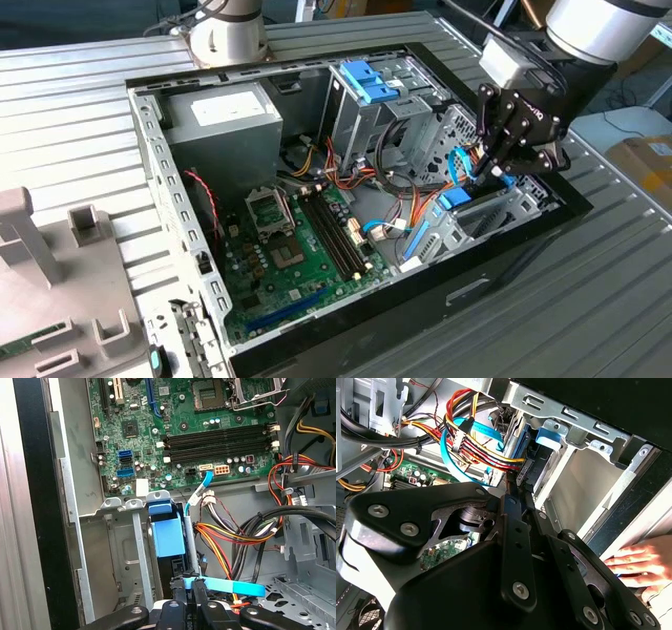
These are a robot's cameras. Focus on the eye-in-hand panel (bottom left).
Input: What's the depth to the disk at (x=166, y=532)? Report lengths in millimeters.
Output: About 164 mm
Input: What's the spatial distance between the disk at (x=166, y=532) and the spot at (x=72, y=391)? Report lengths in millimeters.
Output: About 203 mm
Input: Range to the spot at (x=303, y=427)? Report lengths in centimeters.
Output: About 26.9 cm
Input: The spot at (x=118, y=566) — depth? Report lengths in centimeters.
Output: About 31.7 cm
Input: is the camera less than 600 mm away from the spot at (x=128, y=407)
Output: Yes
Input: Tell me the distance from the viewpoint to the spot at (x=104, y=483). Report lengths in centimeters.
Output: About 29.8 cm
